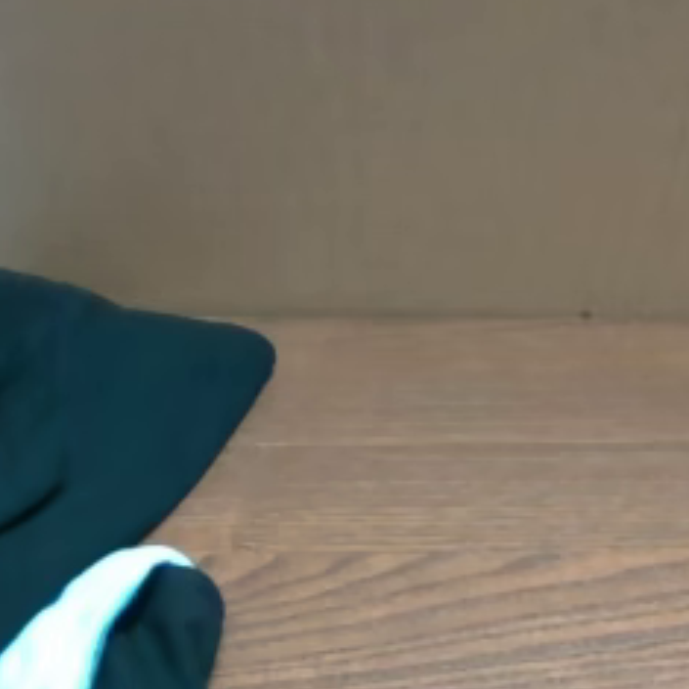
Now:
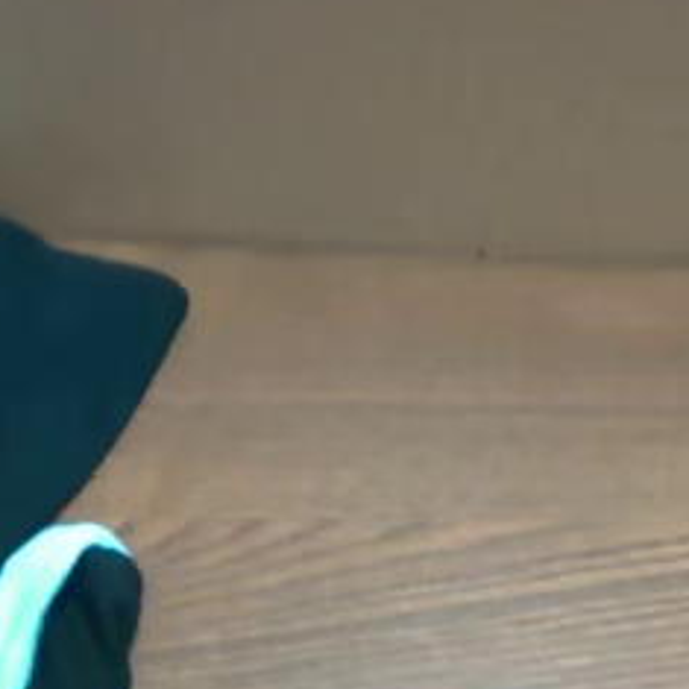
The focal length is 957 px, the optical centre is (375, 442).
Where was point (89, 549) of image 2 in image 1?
[159, 567]
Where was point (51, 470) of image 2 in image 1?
[124, 501]
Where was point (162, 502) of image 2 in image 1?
[248, 537]
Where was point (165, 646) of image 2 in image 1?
[251, 680]
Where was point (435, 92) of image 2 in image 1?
[529, 133]
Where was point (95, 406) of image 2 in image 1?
[174, 448]
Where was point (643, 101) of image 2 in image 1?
out of view
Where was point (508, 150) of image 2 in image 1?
[609, 195]
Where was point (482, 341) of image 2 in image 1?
[597, 388]
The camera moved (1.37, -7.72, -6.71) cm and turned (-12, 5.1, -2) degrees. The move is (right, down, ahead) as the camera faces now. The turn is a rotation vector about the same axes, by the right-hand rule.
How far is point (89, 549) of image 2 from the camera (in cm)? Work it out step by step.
Match in image 1: (159, 567)
Lens distortion: small
With the camera's turn undone = (159, 567) rotated by (12, -5.1, 2) degrees = (68, 357)
Parallax in y = 357 − 549 = -192 px
Pixels from centre = 357 − 442 = -85 px
Depth = (focal length × move down − pixels from centre × move ahead) ÷ parallax = (957 × (-7.72) − (-85) × (-6.71)) ÷ (-192) = (-7388.04 − 570.35) ÷ (-192) = -7958.39 ÷ (-192) = 41.4 cm
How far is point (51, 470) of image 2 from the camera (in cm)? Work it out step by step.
Match in image 1: (124, 501)
Lens distortion: small
With the camera's turn undone = (124, 501) rotated by (12, -5.1, 2) degrees = (29, 287)
Parallax in y = 287 − 470 = -183 px
Pixels from centre = 287 − 442 = -155 px
Depth = (focal length × move down − pixels from centre × move ahead) ÷ parallax = (957 × (-7.72) − (-155) × (-6.71)) ÷ (-183) = (-7388.04 − 1040.05) ÷ (-183) = -8428.09 ÷ (-183) = 46.1 cm
